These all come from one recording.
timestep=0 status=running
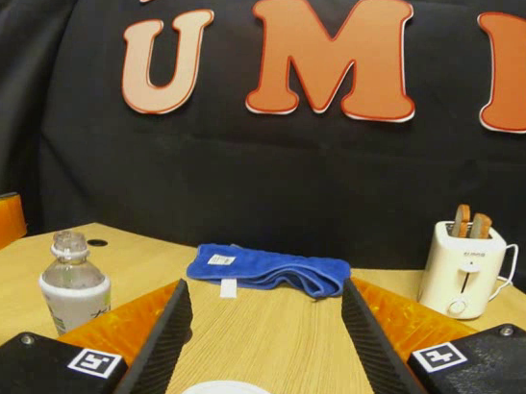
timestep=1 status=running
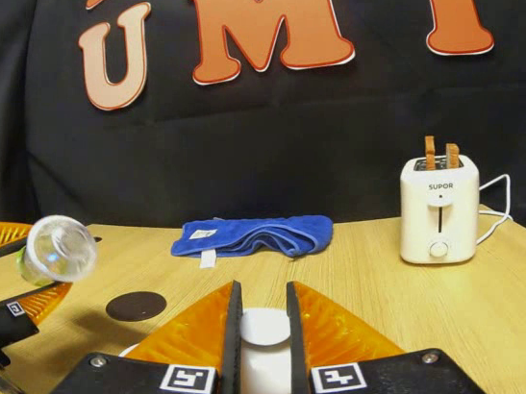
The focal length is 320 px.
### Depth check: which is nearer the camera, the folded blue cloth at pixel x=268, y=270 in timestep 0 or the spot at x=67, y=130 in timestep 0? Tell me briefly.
The folded blue cloth at pixel x=268, y=270 in timestep 0 is the nearer one.

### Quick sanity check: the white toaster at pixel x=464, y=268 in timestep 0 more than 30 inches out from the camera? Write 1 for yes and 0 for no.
0

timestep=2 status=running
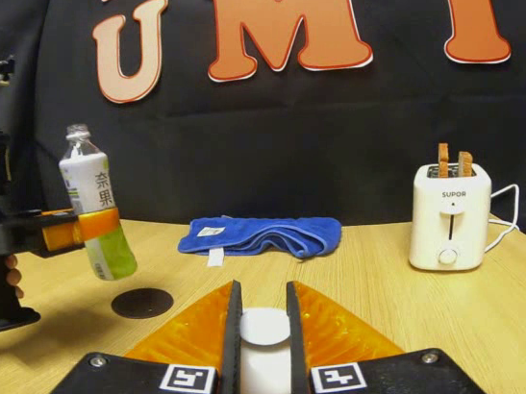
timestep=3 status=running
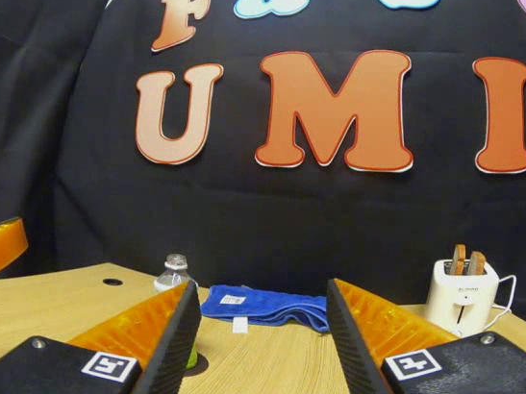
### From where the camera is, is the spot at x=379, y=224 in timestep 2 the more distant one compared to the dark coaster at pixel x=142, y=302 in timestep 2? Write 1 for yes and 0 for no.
1

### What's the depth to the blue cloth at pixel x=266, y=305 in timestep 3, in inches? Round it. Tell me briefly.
Somewhere near 25 inches.

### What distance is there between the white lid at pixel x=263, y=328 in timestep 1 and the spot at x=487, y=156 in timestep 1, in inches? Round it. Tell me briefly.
Around 23 inches, point to point.

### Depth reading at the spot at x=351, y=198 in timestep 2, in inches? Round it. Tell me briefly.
The depth is 24 inches.

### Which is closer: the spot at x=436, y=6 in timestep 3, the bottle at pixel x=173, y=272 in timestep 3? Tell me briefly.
Pretty sure it's the bottle at pixel x=173, y=272 in timestep 3.

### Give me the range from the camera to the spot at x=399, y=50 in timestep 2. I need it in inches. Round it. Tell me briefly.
The spot at x=399, y=50 in timestep 2 sits about 18 inches away.

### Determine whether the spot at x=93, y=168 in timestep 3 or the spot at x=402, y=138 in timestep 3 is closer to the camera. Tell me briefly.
Should be the spot at x=402, y=138 in timestep 3.

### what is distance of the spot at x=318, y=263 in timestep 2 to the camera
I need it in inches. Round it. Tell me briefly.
I'd say 20 inches.

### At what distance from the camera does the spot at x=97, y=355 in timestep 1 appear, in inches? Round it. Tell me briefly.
About 3 inches from the camera.

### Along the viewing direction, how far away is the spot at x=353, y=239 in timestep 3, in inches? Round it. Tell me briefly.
26 inches from the camera.

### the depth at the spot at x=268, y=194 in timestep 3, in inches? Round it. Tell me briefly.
The depth is 28 inches.

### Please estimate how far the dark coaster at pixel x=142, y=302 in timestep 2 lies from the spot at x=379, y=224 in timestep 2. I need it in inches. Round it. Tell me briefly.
I get 19 inches.

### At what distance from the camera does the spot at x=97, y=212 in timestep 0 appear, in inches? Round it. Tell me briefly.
Around 32 inches.

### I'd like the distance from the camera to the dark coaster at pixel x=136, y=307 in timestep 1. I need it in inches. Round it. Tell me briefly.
16 inches.

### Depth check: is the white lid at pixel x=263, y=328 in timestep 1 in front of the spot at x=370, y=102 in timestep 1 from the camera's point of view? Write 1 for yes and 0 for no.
1

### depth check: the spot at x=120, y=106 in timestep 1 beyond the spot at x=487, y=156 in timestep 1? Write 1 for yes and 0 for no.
1

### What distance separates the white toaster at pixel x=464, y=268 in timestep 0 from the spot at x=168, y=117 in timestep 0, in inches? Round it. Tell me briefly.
Best guess: 28 inches.

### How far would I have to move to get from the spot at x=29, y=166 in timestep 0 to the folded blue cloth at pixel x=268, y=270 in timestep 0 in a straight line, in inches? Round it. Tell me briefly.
It's about 33 inches.

